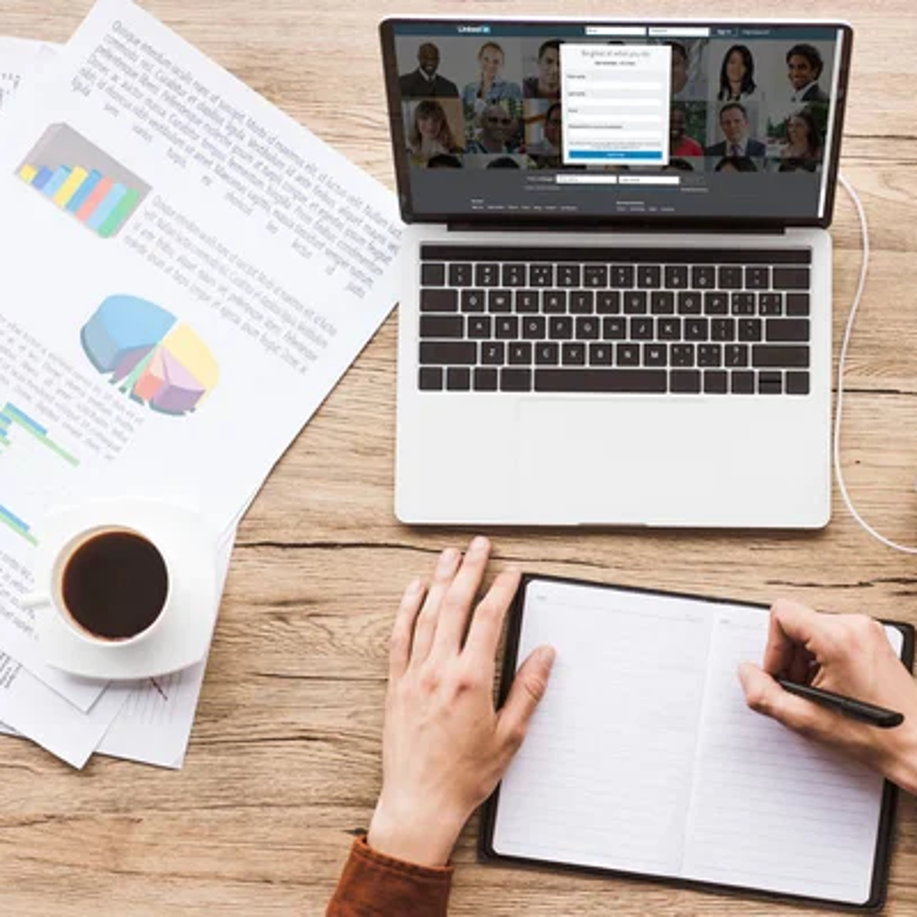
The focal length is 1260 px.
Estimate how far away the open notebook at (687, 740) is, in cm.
101.3
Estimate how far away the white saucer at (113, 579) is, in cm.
100.4
